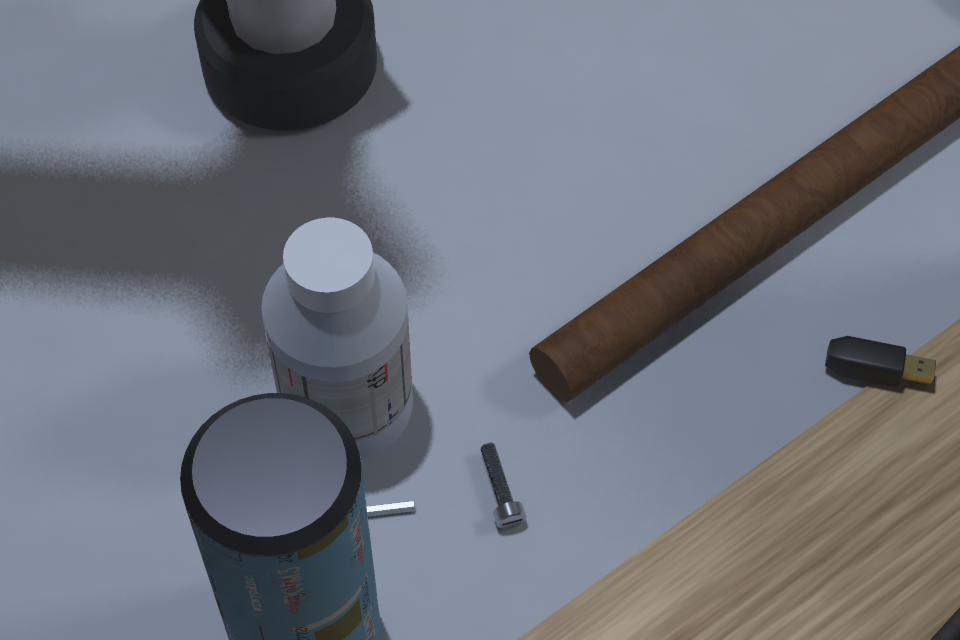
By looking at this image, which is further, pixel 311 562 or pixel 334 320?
pixel 334 320

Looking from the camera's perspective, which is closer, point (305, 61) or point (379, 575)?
point (379, 575)

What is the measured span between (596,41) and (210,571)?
0.33 meters

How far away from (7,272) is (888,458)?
354 mm

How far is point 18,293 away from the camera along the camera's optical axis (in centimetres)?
69.5

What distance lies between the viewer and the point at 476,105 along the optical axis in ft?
2.44

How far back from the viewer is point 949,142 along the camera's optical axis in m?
0.74

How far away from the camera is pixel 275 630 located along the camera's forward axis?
1.792 ft

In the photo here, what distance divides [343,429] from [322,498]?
2.4cm

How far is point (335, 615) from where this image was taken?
1.802 feet

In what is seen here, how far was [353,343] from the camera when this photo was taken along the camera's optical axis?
0.59 metres

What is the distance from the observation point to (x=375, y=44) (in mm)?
742

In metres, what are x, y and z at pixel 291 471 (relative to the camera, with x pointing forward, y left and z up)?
(0.506, 0.055, -0.044)

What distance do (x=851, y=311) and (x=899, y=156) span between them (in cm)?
7.1

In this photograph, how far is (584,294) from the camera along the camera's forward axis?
696 mm

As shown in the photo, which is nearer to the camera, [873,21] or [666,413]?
[666,413]

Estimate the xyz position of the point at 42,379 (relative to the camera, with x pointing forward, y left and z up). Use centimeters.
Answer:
(67.5, 17.0, -2.3)
